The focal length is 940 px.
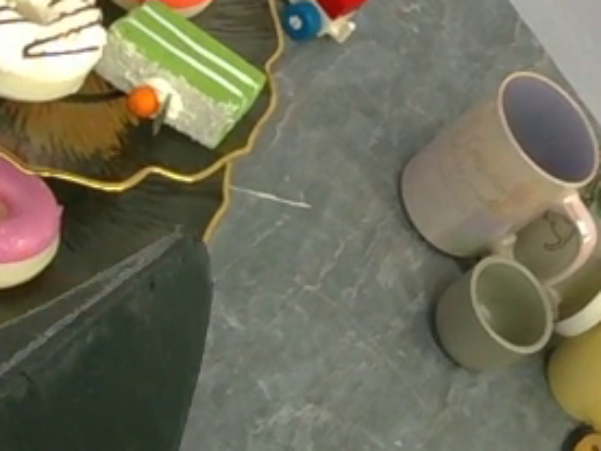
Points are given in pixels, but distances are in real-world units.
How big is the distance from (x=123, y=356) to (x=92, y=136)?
0.30 metres

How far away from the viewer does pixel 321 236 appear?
61.5 centimetres

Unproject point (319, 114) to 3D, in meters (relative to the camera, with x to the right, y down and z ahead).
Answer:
(0.014, -0.077, 0.663)

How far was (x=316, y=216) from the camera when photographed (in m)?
0.62

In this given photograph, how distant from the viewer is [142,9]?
43.2cm

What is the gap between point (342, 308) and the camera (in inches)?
23.53

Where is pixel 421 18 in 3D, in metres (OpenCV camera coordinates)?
(0.100, -0.172, 0.774)

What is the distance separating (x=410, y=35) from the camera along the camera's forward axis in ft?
2.47

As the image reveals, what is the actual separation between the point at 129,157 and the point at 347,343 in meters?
0.23

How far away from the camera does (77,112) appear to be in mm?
412

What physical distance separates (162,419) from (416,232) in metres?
0.53

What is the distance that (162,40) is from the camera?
427mm

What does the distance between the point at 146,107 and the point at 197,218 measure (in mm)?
122

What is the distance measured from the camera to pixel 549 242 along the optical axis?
0.61 meters

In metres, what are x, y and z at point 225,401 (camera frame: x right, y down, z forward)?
(-0.037, 0.093, 0.532)

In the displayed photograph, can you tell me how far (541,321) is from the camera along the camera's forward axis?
1.992ft

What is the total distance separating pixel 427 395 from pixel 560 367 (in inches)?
4.16

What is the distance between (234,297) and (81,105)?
184 mm
